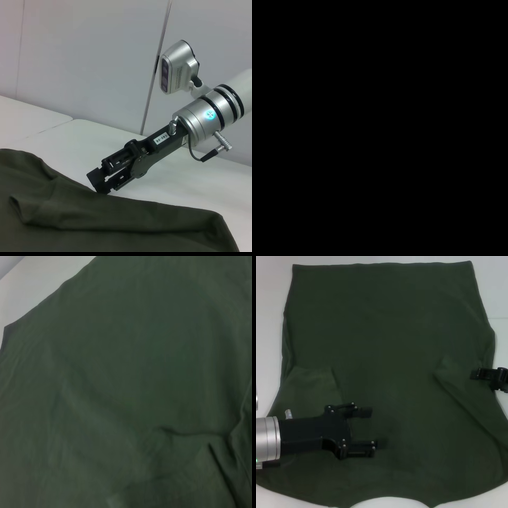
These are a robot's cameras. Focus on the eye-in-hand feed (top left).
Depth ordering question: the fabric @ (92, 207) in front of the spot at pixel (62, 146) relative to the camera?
yes
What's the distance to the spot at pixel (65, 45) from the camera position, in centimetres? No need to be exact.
84cm
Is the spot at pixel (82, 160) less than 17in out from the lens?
no
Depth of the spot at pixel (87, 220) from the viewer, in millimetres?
403mm
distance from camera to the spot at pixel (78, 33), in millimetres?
818mm
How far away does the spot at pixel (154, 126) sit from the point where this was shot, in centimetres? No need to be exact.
81cm
